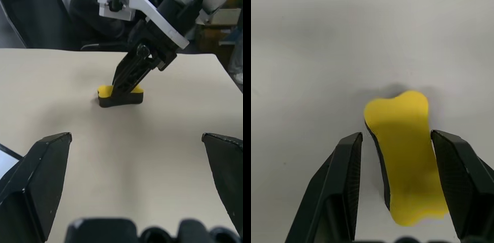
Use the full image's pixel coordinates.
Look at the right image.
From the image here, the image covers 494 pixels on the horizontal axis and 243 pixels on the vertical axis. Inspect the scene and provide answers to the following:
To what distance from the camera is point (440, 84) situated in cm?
12.1

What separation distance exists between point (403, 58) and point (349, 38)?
1.37 inches

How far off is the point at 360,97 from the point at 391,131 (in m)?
0.033

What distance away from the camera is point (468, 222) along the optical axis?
6.7 cm

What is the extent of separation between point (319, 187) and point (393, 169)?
41mm

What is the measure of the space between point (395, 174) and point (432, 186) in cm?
1.9

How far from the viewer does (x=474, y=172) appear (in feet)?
0.212

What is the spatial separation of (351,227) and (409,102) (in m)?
0.062

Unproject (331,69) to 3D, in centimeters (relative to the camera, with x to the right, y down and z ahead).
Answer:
(-2.4, -3.1, 12.0)

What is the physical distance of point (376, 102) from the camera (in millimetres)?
100

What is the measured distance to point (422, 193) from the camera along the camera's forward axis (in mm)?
94

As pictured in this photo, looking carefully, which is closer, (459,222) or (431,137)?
(459,222)

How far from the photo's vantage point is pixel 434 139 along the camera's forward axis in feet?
0.311

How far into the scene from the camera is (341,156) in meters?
0.073

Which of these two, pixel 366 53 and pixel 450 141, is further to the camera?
pixel 366 53

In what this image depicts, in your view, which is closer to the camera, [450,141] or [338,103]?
[450,141]

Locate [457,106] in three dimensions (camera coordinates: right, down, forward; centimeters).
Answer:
(5.2, -0.9, 12.0)

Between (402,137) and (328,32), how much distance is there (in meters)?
0.079

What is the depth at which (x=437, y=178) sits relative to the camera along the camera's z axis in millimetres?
96

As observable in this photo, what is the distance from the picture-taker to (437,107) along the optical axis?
11.9 centimetres

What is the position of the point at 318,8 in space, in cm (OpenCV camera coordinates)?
(-3.3, -6.9, 12.1)
